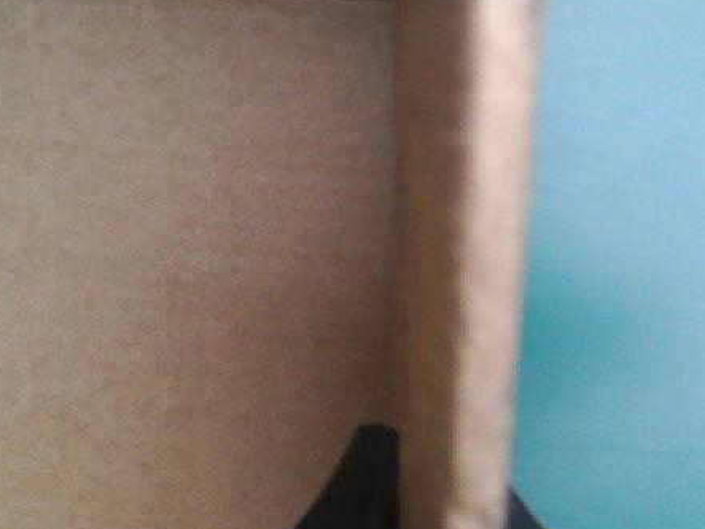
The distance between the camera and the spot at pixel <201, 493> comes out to 161 millimeters.
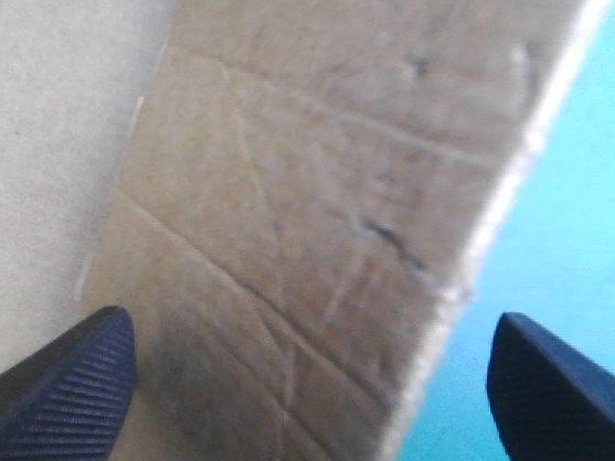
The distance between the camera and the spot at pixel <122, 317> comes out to 115 millimeters.
